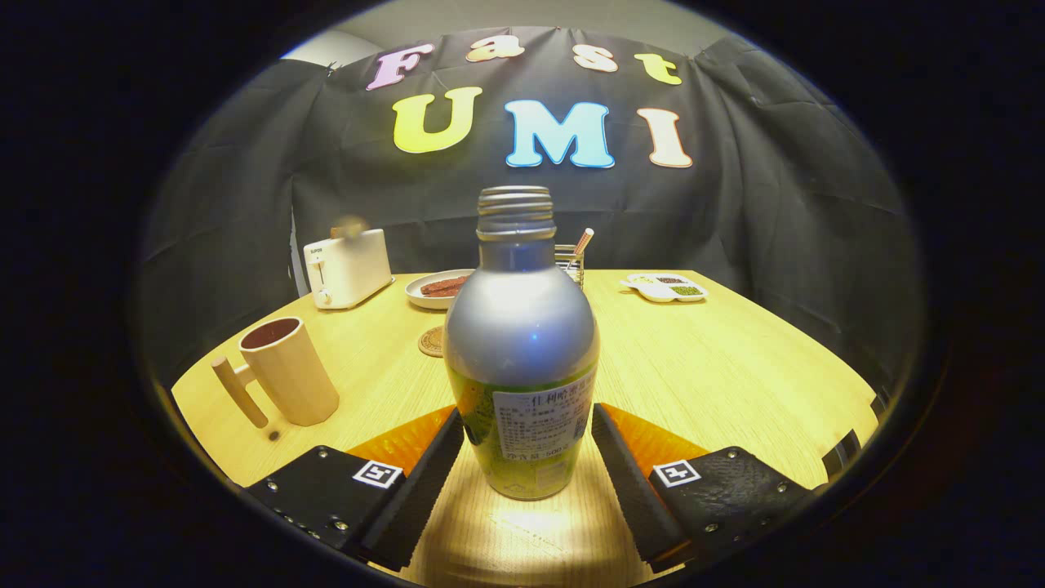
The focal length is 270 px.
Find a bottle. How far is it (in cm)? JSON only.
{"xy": [522, 350], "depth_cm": 8.4}
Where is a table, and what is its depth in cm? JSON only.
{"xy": [734, 367], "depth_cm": 22.4}
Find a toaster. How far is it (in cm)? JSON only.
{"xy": [348, 266], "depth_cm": 46.5}
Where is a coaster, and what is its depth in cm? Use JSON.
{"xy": [433, 340], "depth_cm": 33.6}
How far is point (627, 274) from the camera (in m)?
0.601
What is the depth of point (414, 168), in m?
0.702
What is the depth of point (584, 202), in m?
0.716
